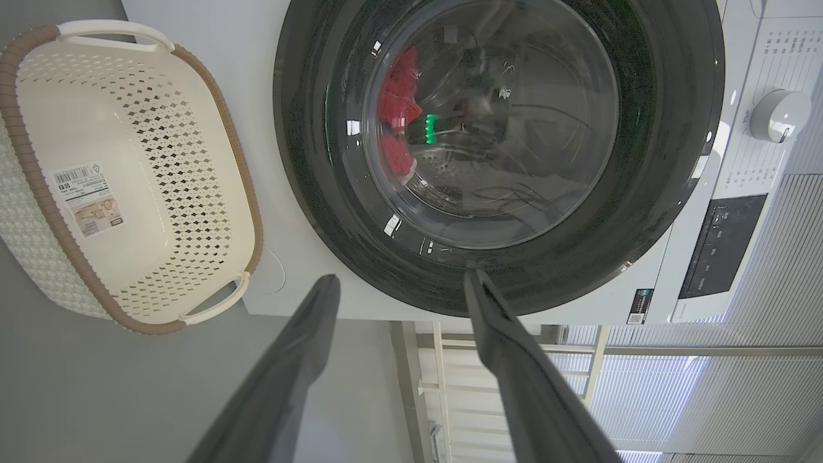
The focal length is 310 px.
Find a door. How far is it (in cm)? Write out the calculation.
Position in the image: (642, 129)
Edges: (284, 158), (698, 158)
Apparent size = 698 - 284 = 414 px
Real size ≈ 43.0 cm
Distance from the camera = focal length * real size / apparent size = 310 * 43.0 / 414 = 32.2 cm
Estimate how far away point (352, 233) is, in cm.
38.1
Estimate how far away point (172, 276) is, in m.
0.39
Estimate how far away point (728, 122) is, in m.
0.30
